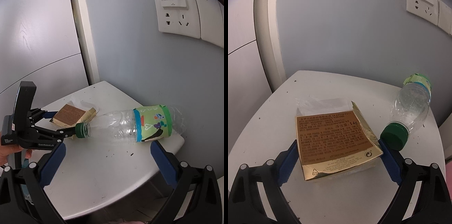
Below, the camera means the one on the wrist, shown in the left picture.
distance from camera to the spot at pixel (178, 188):
0.043 m
depth at the green cap located at (81, 130):
0.167 m
measured depth of the small white corner table located at (108, 172):
0.146 m
the spot at pixel (105, 158) camera range:
0.165 m
the spot at pixel (133, 178) depth from viewpoint:
0.134 m
3D distance between the green cap located at (81, 130) and the small white corner table located at (108, 172):
0.081 m
lens-to-spot at pixel (99, 26) distance:
0.269 m
